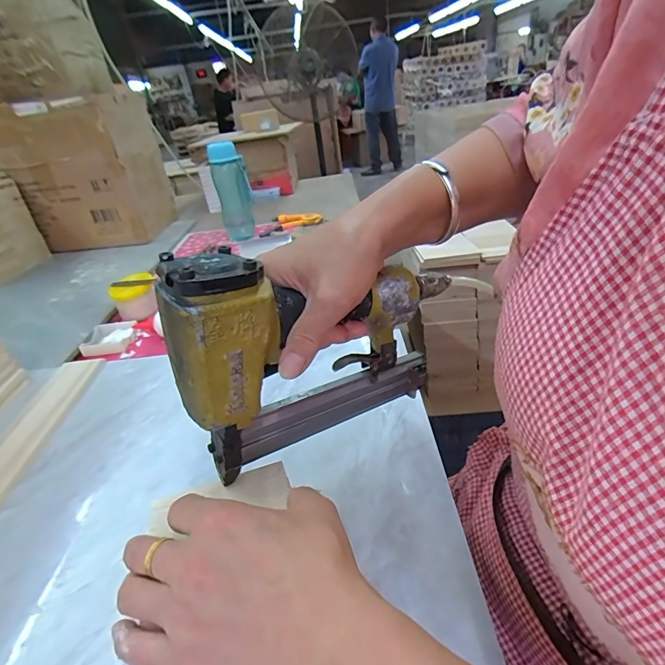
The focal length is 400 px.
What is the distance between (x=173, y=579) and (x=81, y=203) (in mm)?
1110

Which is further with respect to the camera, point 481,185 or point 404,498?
point 404,498

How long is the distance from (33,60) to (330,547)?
1527 millimetres

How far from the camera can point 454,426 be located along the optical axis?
0.885 metres

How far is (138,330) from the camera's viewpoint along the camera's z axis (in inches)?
27.49

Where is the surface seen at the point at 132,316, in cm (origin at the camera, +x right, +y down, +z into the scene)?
(-36.4, -2.9, 73.4)

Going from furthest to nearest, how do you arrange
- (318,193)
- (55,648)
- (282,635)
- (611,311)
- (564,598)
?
(318,193)
(55,648)
(564,598)
(282,635)
(611,311)

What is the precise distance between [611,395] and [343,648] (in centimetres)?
14.6

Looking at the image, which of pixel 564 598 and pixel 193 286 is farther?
pixel 564 598

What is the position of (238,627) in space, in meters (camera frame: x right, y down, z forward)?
(-0.044, 0.138, 0.188)

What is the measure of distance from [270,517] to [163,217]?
1.163 meters

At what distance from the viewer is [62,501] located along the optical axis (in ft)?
1.274

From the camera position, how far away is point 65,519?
0.372 m

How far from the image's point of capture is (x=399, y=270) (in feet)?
1.059

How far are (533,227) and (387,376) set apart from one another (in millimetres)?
196

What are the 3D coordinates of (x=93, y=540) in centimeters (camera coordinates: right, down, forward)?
(-20.8, 18.1, 35.0)

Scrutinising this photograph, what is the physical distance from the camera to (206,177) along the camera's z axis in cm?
132.2

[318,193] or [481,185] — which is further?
[318,193]

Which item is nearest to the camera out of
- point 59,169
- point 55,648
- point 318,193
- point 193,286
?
point 193,286

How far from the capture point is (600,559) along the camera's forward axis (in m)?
0.143

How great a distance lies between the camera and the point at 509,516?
1.010 ft

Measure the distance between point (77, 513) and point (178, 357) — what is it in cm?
25.6

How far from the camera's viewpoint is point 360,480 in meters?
0.372
